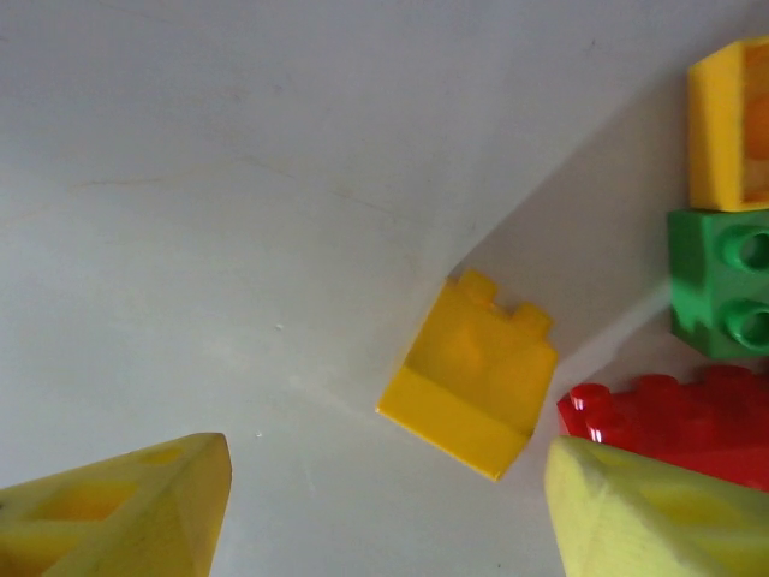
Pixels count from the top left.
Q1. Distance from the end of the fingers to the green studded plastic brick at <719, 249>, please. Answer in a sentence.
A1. The green studded plastic brick at <719, 249> lies roughly 8.0 cm from the fingertips.

